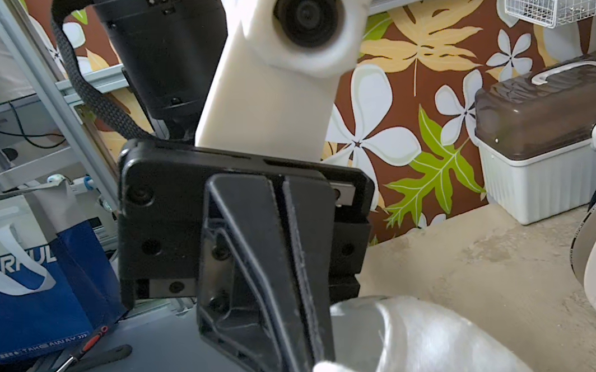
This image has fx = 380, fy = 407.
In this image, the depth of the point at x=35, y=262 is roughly 29.9 in.
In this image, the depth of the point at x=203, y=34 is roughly 8.2 in.
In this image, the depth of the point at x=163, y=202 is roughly 5.8 in.
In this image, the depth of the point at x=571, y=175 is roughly 22.8 in.
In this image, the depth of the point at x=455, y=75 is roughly 27.8 in.
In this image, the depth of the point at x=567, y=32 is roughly 26.7 in.
